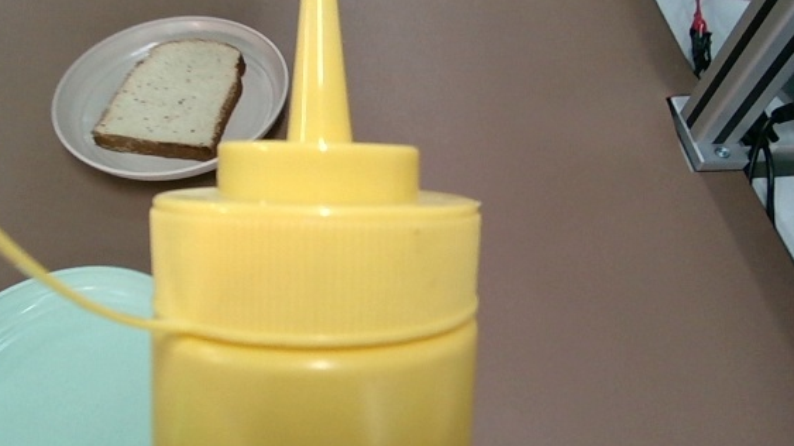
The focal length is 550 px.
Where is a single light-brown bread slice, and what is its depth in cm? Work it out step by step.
Pixel: (174, 95)
Edge pixels: (117, 90), (236, 104)
Span in the image = sqrt((236 - 117)^2 + (104 - 90)^2) = 120 px
Physical span ≈ 10.9 cm
Distance from the camera = focal length * physical span / span in the image = 550 * 10.9 / 120 = 50.0 cm
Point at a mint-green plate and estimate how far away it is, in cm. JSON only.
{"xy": [14, 401], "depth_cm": 33.5}
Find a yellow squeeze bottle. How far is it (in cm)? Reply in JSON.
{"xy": [315, 371], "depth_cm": 8.0}
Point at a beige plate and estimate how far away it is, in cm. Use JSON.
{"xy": [83, 103], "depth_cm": 46.8}
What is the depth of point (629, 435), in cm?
33.2
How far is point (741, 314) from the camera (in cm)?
37.7
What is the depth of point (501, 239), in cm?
41.2
